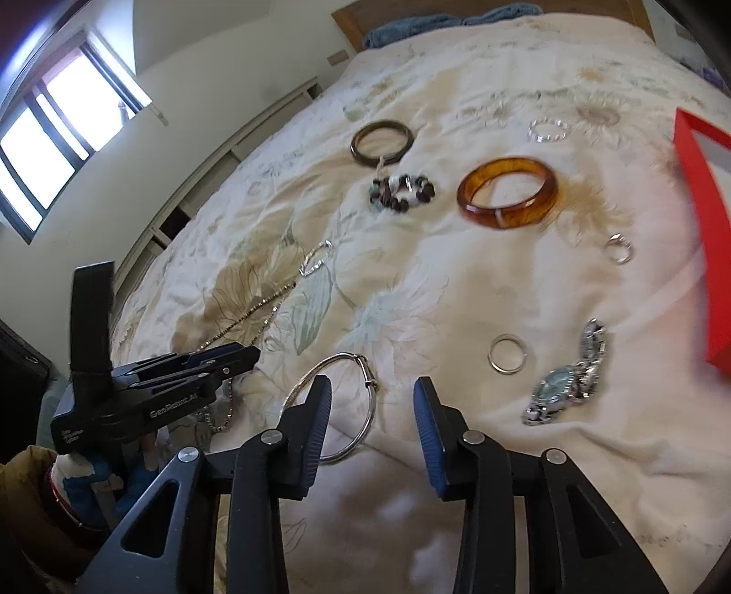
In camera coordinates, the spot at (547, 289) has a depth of 5.0 in.
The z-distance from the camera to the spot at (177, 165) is 41.1 in.
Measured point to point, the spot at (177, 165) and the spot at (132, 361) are 49.5 in apart.
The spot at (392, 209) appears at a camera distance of 8.5 in.
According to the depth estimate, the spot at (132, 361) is 12.8 in from the camera.
